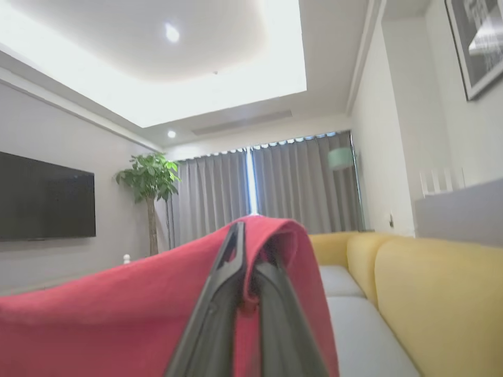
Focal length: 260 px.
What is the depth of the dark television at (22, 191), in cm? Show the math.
Real size ≈ 70.6 cm
Endpoints: (22, 156), (22, 240)
Size in pixels = 240 - 156 = 84 px
Depth = focal length * real size / size in pixels = 260 * 70.6 / 84 = 218.5 cm
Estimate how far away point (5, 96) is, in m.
2.12
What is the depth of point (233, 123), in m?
3.71
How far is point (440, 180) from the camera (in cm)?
152.4
